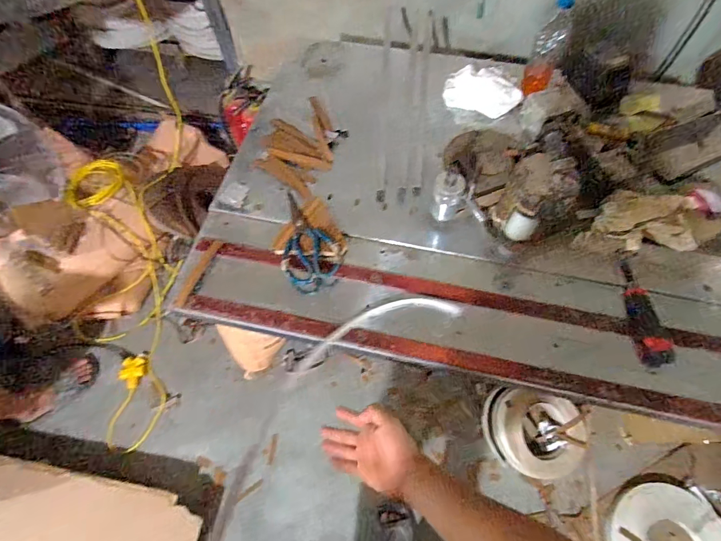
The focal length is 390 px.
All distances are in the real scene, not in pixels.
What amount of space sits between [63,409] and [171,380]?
398 millimetres

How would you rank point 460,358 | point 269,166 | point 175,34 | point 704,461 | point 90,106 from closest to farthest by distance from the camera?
point 460,358
point 269,166
point 704,461
point 90,106
point 175,34

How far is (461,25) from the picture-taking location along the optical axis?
1277mm

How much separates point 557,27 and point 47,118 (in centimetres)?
209.9

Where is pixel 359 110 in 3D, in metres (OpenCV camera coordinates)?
(-0.001, -0.390, 0.952)

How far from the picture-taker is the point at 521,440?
4.328 feet

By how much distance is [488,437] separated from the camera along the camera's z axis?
1.356 metres

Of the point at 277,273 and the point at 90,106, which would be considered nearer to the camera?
the point at 277,273

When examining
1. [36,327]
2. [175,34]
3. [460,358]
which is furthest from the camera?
[175,34]

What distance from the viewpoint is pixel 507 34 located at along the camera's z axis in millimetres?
1237

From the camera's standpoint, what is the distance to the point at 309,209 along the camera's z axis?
2.629 feet

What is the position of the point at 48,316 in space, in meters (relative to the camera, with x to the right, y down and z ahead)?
(-1.145, 0.168, 1.514)

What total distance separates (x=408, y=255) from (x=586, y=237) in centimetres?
34.4

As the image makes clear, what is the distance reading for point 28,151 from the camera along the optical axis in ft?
5.197

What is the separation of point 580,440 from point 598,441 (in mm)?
168

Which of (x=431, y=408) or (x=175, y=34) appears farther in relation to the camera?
(x=175, y=34)

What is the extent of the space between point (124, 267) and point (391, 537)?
4.504 feet

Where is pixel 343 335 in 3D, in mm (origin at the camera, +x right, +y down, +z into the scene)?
(-29, 117, 715)

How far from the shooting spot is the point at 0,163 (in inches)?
60.58

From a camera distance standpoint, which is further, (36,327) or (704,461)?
(36,327)

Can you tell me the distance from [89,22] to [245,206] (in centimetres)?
179.5

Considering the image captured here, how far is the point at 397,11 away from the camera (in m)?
1.346

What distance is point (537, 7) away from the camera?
45.75 inches
